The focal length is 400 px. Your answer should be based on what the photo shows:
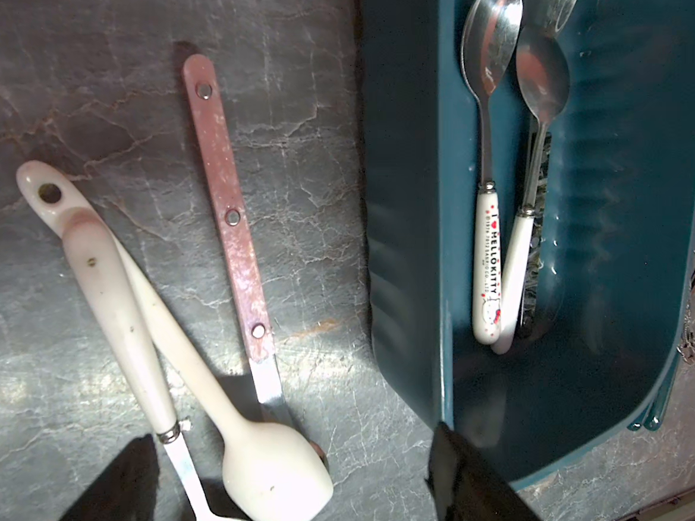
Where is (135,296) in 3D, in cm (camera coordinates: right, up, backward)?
(-8.0, -1.2, -14.3)

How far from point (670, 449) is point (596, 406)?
28.1 cm

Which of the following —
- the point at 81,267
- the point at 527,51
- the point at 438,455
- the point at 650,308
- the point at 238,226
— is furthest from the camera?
the point at 650,308

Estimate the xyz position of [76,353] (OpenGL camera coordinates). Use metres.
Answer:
(-0.102, -0.033, -0.141)

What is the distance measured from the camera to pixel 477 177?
8.89 inches

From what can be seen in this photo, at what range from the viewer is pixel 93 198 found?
0.133m

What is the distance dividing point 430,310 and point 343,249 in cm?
5.6

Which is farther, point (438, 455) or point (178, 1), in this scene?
point (178, 1)

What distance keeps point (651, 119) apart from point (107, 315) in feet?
0.882

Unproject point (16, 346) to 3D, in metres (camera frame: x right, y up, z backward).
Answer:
(-0.117, -0.029, -0.131)

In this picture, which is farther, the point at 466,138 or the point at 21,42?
the point at 466,138

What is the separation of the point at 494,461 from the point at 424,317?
3.20 inches

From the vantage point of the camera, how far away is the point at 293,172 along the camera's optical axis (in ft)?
0.564

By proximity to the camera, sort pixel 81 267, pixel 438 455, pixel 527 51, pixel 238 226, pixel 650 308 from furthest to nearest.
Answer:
pixel 650 308 → pixel 527 51 → pixel 238 226 → pixel 81 267 → pixel 438 455

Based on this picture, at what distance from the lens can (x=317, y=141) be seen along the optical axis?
0.573 feet

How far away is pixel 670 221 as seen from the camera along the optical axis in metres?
0.227

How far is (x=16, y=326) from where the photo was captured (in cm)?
12.9

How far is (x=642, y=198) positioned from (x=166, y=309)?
0.246 metres

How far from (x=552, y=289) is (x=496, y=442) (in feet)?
0.355

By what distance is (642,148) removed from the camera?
0.229 metres

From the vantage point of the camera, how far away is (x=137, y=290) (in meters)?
0.143

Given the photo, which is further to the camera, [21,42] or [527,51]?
[527,51]

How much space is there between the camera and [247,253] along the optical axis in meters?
0.157
